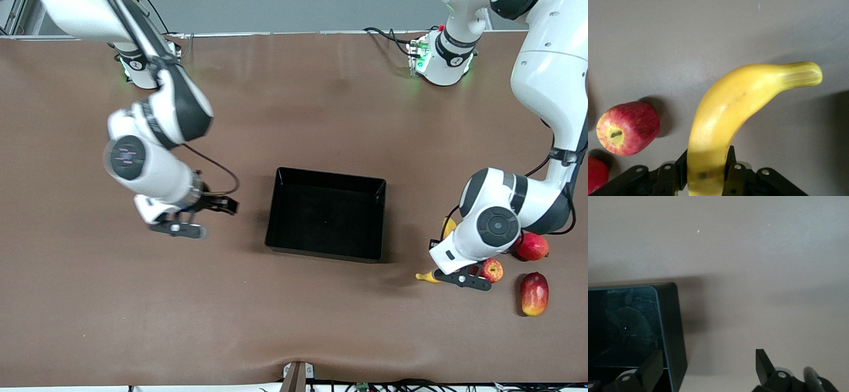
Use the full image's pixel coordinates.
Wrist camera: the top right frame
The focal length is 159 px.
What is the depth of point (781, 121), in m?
0.219
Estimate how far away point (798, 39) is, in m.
0.193
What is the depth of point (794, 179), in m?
0.235
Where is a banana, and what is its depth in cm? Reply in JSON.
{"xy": [726, 114], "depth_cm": 11.1}
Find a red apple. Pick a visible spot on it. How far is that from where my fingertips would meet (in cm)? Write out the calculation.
Where the fingertips would meet: at (709, 159), depth ≈ 16.4 cm
Red apple: at (626, 127), depth ≈ 19.3 cm
Forward = object depth − fingertip depth = 19.3 − 16.4 = 2.9 cm
Right of the fingertips ≈ -10.4 cm
Down from the fingertips ≈ -2.8 cm
Total distance = √(forward² + right² + down²) = √(2.9² + (-10.4)² + (-2.8)²) = 11.2 cm
